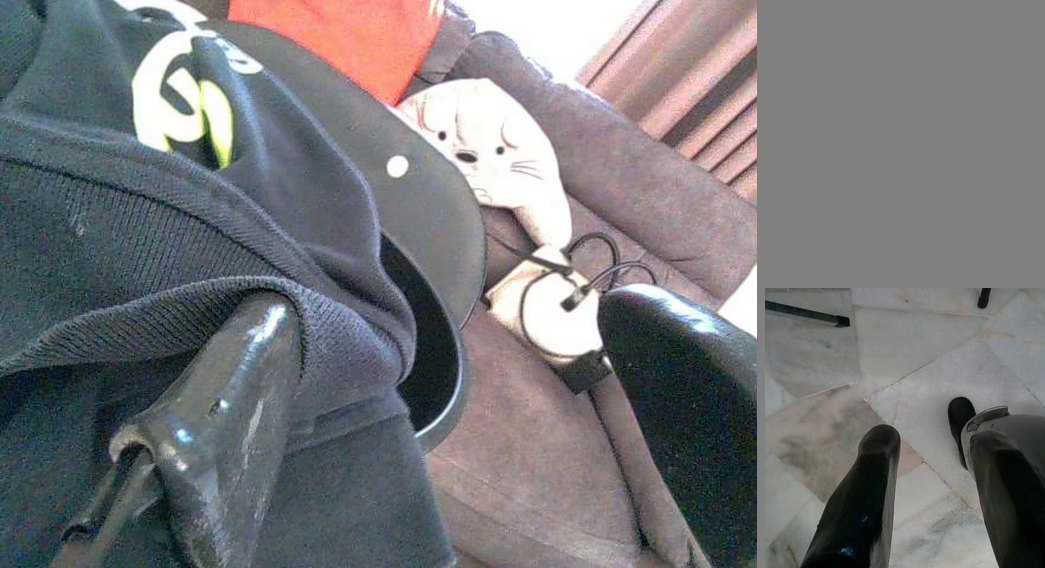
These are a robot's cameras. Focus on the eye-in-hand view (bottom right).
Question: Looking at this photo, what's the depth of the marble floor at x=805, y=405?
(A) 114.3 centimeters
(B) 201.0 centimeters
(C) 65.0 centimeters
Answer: C

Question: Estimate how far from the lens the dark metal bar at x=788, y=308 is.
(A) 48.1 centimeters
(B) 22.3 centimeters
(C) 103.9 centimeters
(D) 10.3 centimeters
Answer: A

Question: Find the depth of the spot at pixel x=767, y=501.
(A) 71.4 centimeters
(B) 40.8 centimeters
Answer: A

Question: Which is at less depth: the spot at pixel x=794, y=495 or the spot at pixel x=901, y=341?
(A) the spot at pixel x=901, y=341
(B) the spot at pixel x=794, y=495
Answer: A

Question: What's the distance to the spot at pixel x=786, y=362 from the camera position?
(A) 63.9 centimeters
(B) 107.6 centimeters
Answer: A

